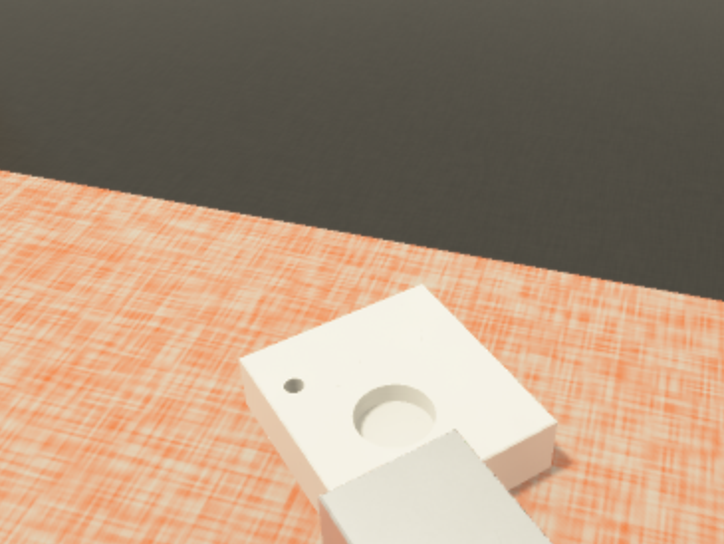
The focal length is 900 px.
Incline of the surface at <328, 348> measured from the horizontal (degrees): 0
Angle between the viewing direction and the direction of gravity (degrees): 51
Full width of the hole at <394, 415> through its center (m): 0.02
